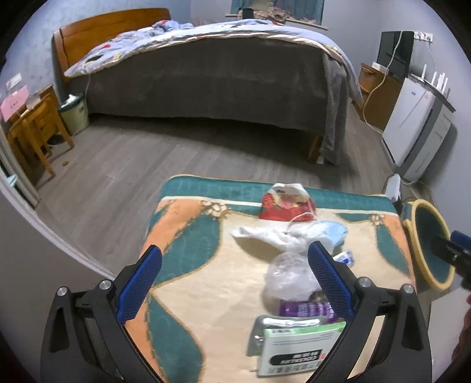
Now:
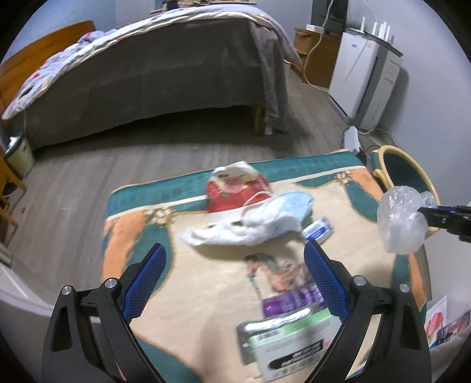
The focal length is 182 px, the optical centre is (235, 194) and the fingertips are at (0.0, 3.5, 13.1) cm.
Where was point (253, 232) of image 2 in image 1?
[294, 241]
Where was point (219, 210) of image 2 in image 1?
[269, 219]
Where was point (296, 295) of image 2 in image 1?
[312, 306]
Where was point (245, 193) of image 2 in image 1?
[294, 210]
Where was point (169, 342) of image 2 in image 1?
[188, 318]
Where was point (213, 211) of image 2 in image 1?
[263, 218]
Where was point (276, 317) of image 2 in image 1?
[291, 319]
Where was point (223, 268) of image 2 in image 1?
[258, 268]
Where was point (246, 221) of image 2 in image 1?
[291, 232]
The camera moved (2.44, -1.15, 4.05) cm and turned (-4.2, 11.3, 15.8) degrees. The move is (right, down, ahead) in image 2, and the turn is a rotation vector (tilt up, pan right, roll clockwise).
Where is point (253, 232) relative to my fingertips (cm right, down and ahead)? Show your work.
In image 1: (294, 241)
Lens distortion: too large to triangulate
Estimated depth ≈ 19.9 cm
Right of the camera = (x − centre x) × depth / focal length = (253 − 235) × 19.9 / 182 = 2.0 cm
Down from the camera = (y − centre y) × depth / focal length = (232 − 194) × 19.9 / 182 = 4.2 cm
Offset = (right, down, depth) − fingertips = (2.0, 4.2, 19.9) − (0.0, 3.5, 13.1) = (2.0, 0.7, 6.8) cm
Between the fingers? no
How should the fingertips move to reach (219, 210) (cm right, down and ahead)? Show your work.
In image 1: (269, 219)
Lens distortion: small
Without the rotation = (269, 219) rotated by (4.2, -11.3, -15.8) degrees = (237, 200)
Parallax in x = 237 − 219 = 18 px
Pixels from centre = 237 − 235 = 2 px
Depth = (focal length × move right − pixels from centre × move ahead) / parallax = (182 × 2.44 − 2 × 4.05) / 18 = (444.08 − 8.1) / 18 = 435.98 / 18 = 24.2 cm
Right of the camera = (x − centre x) × depth / focal length = (219 − 235) × 24.2 / 182 = -2.1 cm
Down from the camera = (y − centre y) × depth / focal length = (210 − 194) × 24.2 / 182 = 2.1 cm
Offset = (right, down, depth) − fingertips = (-2.1, 2.1, 24.2) − (0.0, 3.5, 13.1) = (-2.1, -1.4, 11.1) cm
Between the fingers? no
